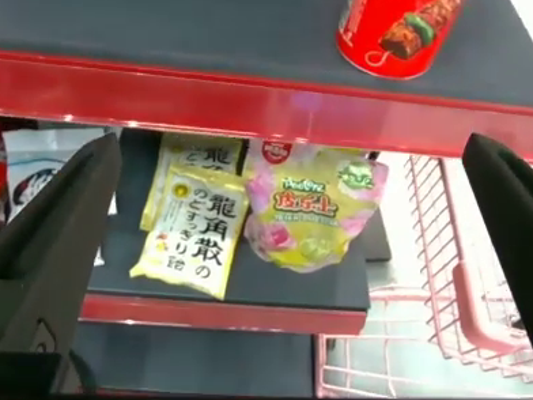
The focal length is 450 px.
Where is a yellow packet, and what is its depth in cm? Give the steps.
Pixel: (197, 226)
Endpoints: (158, 219), (237, 240)
Apparent size = sqrt((237 - 158)^2 + (240 - 219)^2) = 82 px
Physical size ≈ 11.7 cm
Depth = focal length * physical size / apparent size = 450 * 11.7 / 82 = 64.2 cm
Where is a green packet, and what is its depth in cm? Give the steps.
Pixel: (312, 204)
Endpoints: (251, 203), (372, 215)
Apparent size = sqrt((372 - 251)^2 + (215 - 203)^2) = 122 px
Physical size ≈ 15.3 cm
Depth = focal length * physical size / apparent size = 450 * 15.3 / 122 = 56.4 cm
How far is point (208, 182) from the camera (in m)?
0.686
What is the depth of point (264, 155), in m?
0.550
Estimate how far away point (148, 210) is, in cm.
66.4
